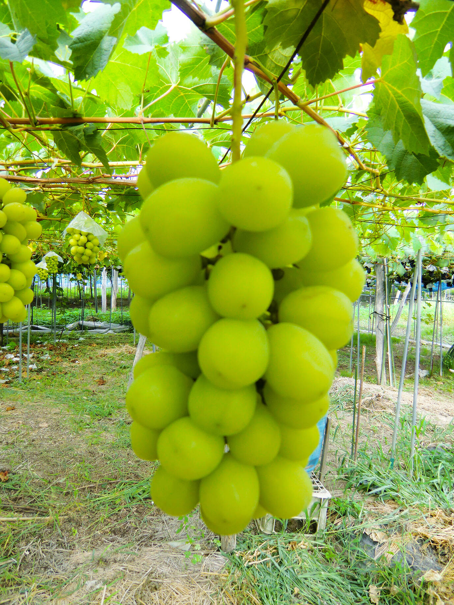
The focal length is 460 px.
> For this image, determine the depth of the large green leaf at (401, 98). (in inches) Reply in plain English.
In this image, the depth of the large green leaf at (401, 98) is roughly 20.5 in.
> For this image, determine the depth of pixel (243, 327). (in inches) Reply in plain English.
In this image, the depth of pixel (243, 327) is roughly 12.6 in.
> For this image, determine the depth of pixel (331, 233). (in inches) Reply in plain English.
In this image, the depth of pixel (331, 233) is roughly 13.5 in.
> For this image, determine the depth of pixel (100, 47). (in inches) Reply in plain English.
In this image, the depth of pixel (100, 47) is roughly 21.3 in.
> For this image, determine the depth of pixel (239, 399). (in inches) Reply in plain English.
In this image, the depth of pixel (239, 399) is roughly 12.9 in.
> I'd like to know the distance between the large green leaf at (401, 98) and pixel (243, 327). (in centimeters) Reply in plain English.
distance from the large green leaf at (401, 98) to pixel (243, 327) is roughly 37.0 cm
